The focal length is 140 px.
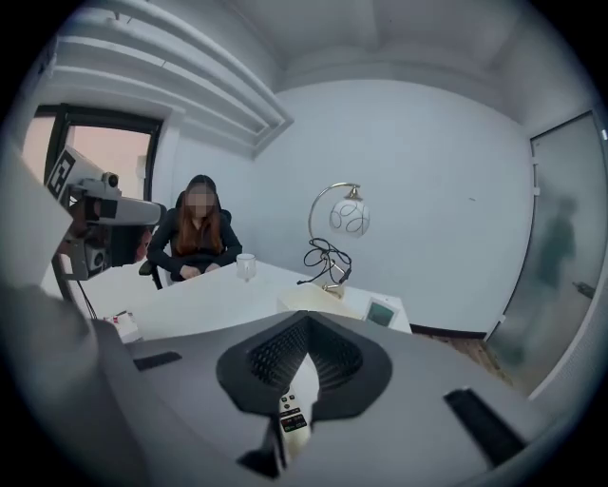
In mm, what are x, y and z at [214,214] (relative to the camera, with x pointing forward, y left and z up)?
(865, 629, 185)

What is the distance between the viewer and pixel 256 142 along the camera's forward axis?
4.984ft

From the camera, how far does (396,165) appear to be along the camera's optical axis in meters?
1.031

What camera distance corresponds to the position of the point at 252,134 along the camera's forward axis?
1441 mm

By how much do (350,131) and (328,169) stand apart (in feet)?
1.388

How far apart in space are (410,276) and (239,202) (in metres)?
1.956

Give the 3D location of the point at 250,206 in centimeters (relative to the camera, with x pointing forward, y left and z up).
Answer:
(170.5, 71.4, 43.8)

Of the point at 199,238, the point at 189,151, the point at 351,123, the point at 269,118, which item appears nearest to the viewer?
the point at 199,238

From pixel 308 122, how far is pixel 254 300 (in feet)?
5.413

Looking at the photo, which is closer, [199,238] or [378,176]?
[199,238]

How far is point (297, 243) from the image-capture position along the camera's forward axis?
4.982ft

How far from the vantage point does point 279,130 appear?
4.519 ft

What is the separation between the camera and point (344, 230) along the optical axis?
42.1cm

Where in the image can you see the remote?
(291, 415)

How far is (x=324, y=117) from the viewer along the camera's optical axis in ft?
3.834

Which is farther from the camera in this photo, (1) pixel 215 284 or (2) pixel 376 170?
(2) pixel 376 170

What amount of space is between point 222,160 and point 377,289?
6.593 feet

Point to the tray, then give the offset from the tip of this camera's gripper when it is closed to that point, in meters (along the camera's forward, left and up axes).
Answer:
(318, 299), offset (0.272, -0.038, -0.104)

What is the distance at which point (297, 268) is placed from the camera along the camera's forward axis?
157.4cm
